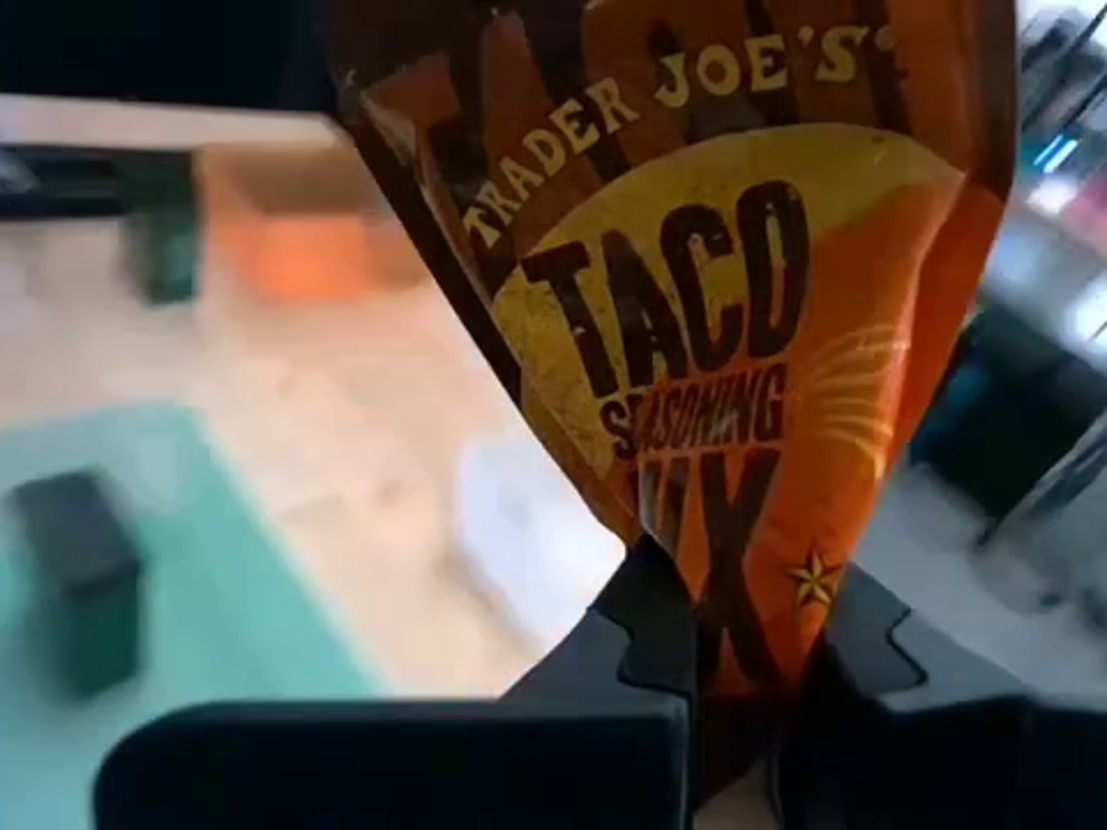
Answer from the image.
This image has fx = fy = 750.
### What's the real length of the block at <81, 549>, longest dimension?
About 0.091 m

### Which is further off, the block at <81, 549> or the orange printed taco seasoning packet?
The block

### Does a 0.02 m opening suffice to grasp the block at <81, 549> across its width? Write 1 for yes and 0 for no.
0

